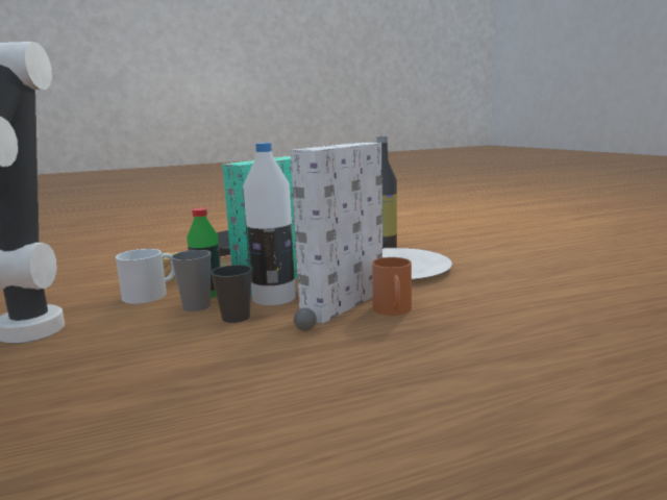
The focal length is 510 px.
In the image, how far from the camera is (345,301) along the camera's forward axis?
951 millimetres

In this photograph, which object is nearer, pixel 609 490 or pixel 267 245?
pixel 609 490

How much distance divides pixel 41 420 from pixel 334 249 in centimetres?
50.0

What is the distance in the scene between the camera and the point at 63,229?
181.4 cm

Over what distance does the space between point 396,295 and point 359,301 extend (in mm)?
124

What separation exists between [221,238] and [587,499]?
116.6 cm

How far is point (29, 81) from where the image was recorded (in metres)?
0.869

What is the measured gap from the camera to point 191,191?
2690 millimetres

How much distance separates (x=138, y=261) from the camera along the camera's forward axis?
1.021 metres

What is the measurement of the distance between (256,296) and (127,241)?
777 mm

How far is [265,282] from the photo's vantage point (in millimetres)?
993

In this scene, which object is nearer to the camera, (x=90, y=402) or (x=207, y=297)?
(x=90, y=402)

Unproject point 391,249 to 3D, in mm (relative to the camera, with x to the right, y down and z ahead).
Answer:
(150, -1, 1322)

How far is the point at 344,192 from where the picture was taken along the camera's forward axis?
0.905 meters

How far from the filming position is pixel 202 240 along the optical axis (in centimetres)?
102.5

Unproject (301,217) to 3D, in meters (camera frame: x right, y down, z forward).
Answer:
(-0.055, -0.056, 0.876)
